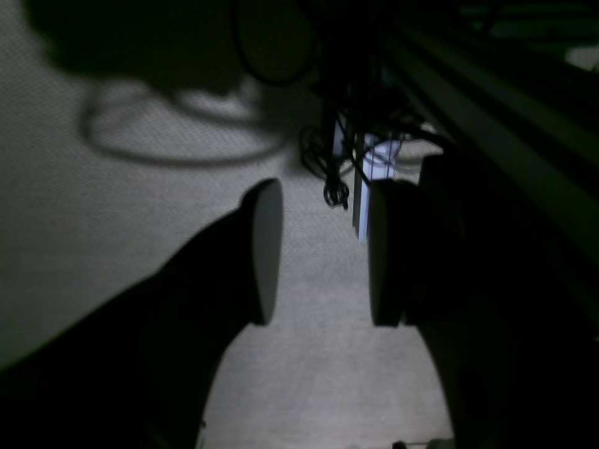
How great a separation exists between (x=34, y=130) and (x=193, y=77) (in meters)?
0.31

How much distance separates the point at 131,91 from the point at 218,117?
5.60 inches

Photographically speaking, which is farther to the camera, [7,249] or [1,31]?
[7,249]

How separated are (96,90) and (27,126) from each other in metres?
0.15

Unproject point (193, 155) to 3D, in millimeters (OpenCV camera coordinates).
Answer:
(-194, -128, 657)

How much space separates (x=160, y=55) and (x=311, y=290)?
1.892 ft

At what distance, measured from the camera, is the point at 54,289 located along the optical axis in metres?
0.88

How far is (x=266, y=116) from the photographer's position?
607mm

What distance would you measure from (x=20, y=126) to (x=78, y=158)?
97 millimetres

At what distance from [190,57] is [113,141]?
219 millimetres

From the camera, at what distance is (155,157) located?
663mm

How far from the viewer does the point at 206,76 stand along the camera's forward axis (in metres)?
0.57

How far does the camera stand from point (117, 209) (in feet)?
2.40

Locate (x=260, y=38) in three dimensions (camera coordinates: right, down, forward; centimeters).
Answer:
(-5.8, -28.8, 53.7)

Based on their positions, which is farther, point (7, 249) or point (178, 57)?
point (7, 249)

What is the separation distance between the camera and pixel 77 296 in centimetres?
88.9

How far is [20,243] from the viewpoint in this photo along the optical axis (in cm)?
79.7

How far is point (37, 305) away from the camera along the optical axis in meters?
0.92

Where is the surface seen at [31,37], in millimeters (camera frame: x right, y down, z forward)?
(-405, -285, 556)

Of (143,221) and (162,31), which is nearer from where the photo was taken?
(162,31)

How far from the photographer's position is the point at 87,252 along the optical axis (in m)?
0.81
